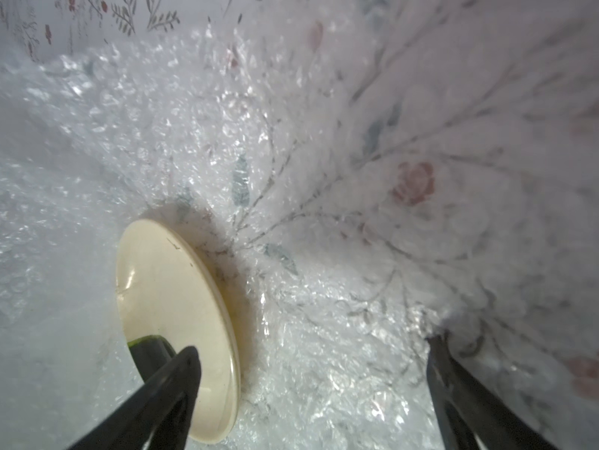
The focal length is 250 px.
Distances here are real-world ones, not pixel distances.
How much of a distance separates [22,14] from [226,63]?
362 mm

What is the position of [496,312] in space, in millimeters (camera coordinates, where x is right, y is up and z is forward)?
(67, -27, 81)

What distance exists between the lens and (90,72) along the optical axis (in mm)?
230

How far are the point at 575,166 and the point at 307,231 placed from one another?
0.094 meters

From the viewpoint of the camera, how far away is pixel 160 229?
0.599 ft

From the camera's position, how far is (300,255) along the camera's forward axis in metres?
0.127

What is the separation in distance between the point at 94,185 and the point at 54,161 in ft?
0.381

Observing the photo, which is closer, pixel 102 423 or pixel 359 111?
pixel 102 423

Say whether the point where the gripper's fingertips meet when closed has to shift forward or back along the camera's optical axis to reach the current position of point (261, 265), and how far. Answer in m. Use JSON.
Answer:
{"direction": "forward", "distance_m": 0.049}

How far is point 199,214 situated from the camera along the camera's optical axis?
0.171m

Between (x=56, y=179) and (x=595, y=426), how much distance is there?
490 mm

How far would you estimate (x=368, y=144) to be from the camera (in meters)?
0.097

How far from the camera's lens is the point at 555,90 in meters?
0.064

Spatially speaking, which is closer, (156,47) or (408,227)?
(408,227)

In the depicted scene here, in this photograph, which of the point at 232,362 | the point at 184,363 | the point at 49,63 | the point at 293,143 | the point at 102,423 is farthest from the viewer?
the point at 49,63

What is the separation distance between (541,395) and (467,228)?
5.5 centimetres

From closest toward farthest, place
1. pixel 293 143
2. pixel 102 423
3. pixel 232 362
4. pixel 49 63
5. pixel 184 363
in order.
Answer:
pixel 102 423, pixel 184 363, pixel 293 143, pixel 232 362, pixel 49 63

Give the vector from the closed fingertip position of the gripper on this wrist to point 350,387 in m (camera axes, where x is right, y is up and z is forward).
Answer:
(0.019, -0.025, 0.027)

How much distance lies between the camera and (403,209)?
0.306ft

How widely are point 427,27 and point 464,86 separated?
2.2 centimetres

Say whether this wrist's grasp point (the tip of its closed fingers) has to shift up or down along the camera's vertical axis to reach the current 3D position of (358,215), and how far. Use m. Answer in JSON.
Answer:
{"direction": "up", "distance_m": 0.053}

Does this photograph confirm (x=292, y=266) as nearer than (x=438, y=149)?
No

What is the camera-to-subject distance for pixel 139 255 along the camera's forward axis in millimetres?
226

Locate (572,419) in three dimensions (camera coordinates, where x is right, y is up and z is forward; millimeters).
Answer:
(86, -57, 74)

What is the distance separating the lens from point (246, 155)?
13.7 centimetres

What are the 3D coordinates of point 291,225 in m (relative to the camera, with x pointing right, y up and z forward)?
(-0.004, 0.000, 0.127)

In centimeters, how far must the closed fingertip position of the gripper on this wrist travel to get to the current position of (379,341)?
3.2
